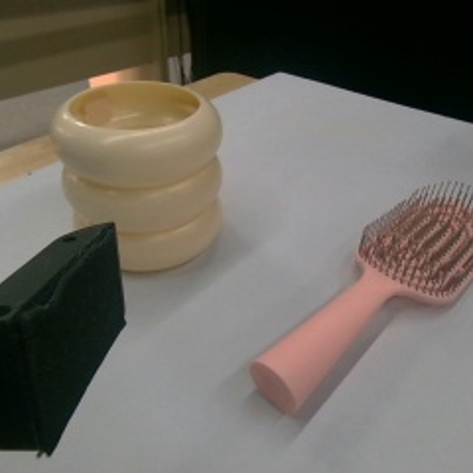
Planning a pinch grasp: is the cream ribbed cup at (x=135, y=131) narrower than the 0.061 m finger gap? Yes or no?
No

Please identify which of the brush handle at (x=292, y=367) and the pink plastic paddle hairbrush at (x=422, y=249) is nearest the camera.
Should be the brush handle.

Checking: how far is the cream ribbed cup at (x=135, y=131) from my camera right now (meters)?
Roughly 0.234 m.

